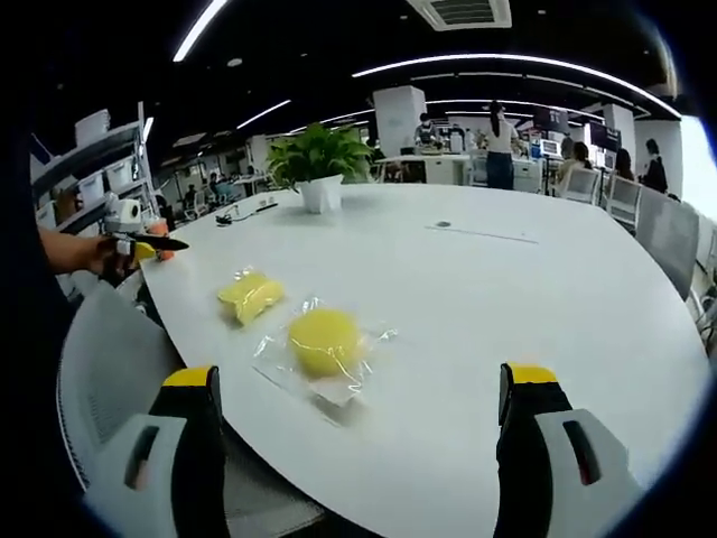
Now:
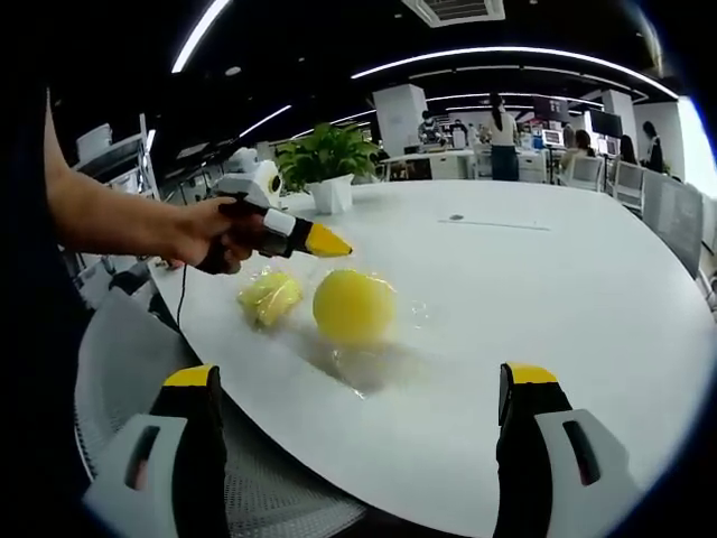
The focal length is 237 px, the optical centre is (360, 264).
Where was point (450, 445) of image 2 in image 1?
[416, 458]
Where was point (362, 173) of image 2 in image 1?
[352, 174]
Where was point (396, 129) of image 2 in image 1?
[393, 130]
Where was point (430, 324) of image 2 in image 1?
[407, 333]
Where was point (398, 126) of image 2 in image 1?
[396, 126]
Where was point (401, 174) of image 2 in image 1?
[396, 175]
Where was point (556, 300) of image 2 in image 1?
[539, 316]
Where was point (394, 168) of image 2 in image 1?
[389, 169]
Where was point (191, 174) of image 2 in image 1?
[186, 163]
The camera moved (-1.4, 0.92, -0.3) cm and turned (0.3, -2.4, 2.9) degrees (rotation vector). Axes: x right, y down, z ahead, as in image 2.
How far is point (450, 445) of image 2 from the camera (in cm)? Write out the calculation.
Match in image 1: (416, 458)
Lens distortion: too large to triangulate
Depth by eye ~ 14.0 cm
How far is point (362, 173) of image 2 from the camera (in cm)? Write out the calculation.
Match in image 1: (352, 174)
Lens distortion: small
Without the rotation = (352, 174) rotated by (-0.3, 2.4, -2.9) degrees = (357, 176)
Shift in x = 357 - 362 = -5 px, too small to triangulate
Depth by eye ~ 79.5 cm
